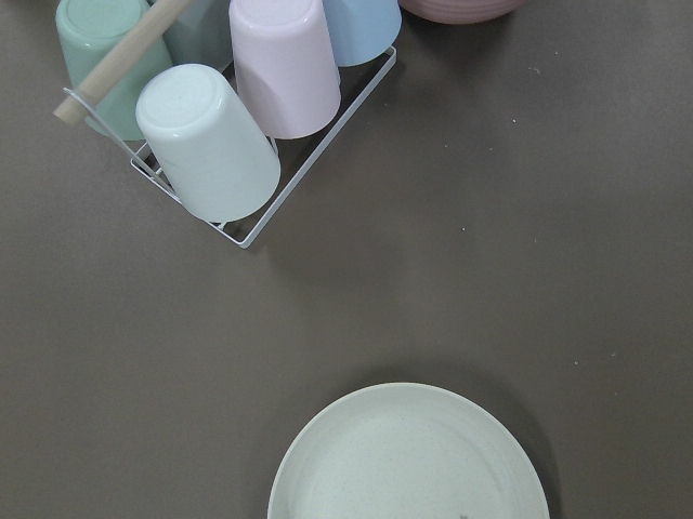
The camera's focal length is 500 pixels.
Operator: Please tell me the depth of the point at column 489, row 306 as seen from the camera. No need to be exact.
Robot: 0.41 m
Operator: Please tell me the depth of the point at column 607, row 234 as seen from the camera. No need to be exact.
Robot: 0.42 m
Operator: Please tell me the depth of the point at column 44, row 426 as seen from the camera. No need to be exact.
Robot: 0.41 m
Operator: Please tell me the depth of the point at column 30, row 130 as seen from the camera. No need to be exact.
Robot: 0.47 m
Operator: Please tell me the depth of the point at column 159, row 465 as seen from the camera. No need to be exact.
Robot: 0.40 m
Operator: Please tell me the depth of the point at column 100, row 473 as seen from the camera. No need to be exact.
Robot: 0.40 m
